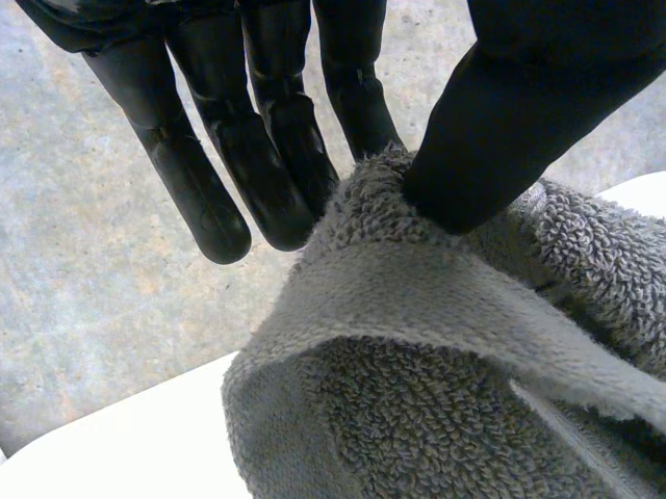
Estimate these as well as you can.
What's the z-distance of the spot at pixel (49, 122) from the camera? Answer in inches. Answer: 20.9 inches
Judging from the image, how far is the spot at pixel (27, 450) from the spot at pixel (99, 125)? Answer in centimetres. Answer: 44.6 centimetres
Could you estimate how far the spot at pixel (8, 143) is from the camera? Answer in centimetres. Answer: 52.2 centimetres
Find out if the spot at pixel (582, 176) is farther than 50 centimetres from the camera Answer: Yep
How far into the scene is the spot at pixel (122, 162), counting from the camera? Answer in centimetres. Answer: 56.1 centimetres
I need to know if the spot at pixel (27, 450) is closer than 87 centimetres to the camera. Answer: Yep
